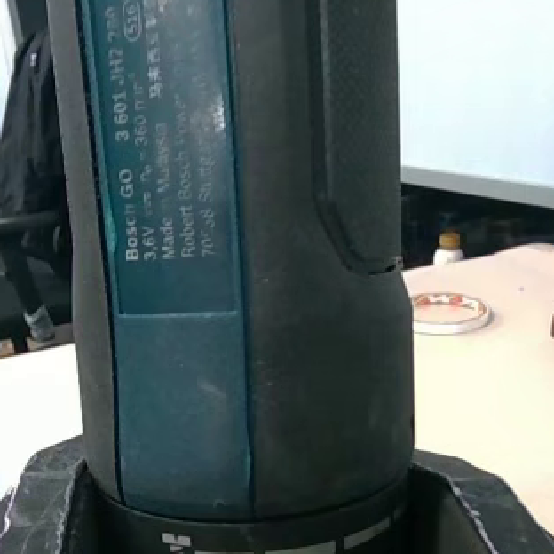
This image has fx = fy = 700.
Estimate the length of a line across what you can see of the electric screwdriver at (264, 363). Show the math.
Actual size ≈ 3.6 cm
Endpoints: (80, 372), (410, 357)
Apparent size = √((410 − 80)² + (372 − 357)²) = 330 px
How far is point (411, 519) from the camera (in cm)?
8.4
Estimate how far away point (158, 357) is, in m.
0.07
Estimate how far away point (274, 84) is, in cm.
6.4
